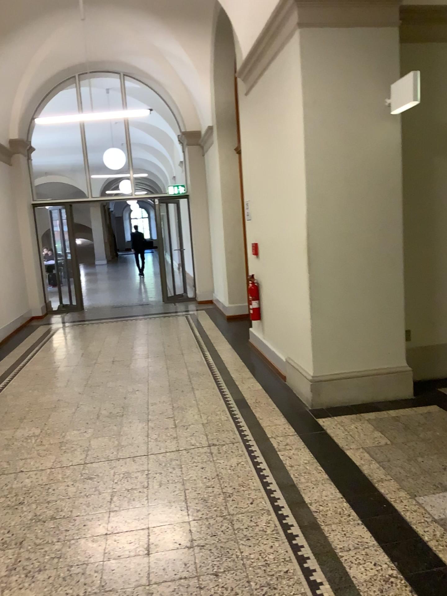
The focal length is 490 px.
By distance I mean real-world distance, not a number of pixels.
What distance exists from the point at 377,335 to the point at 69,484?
8.05 feet

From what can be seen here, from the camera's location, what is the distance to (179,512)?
252cm

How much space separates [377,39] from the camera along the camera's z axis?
3602mm

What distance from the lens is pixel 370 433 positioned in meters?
3.28

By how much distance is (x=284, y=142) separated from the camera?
3.89 m

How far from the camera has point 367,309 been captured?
3832 millimetres

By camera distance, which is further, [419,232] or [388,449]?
[419,232]

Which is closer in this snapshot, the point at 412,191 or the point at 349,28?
the point at 349,28

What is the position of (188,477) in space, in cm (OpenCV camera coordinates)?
(-21, 105, 286)

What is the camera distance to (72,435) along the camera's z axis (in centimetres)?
359

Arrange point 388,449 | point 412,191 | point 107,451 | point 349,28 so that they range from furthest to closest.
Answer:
point 412,191 > point 349,28 > point 107,451 > point 388,449

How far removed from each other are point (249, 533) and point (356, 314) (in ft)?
6.60

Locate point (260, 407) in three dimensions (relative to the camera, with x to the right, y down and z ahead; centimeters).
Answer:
(28, 87, 386)

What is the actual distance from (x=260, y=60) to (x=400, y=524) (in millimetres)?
3764

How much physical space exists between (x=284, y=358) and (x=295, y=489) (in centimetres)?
189

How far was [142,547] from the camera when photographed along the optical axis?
2.26 metres

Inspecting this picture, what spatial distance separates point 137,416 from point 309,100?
2706mm

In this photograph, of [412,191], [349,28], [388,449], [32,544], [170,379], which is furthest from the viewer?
[170,379]

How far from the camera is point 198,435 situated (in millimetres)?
3443

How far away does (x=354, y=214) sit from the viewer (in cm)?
372

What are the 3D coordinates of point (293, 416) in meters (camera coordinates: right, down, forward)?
(0.51, 0.89, 3.65)

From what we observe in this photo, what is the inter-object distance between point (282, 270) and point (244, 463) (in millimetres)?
1943

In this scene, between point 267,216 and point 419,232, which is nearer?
point 419,232
